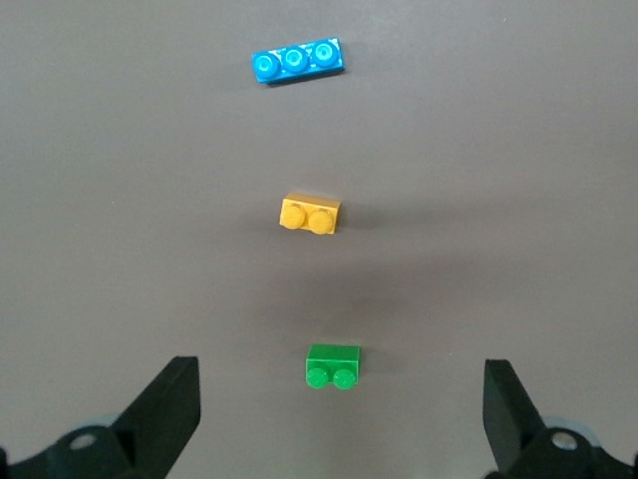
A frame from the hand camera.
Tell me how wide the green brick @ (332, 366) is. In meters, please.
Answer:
It measures about 0.065 meters.
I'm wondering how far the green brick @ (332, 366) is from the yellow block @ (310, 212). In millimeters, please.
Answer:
Looks like 192 millimeters.
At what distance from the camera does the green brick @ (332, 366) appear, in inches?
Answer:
22.8 inches or so.
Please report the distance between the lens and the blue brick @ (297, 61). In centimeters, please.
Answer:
It's 50.8 centimeters away.
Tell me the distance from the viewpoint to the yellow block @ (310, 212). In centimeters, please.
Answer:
It's 54.5 centimeters away.
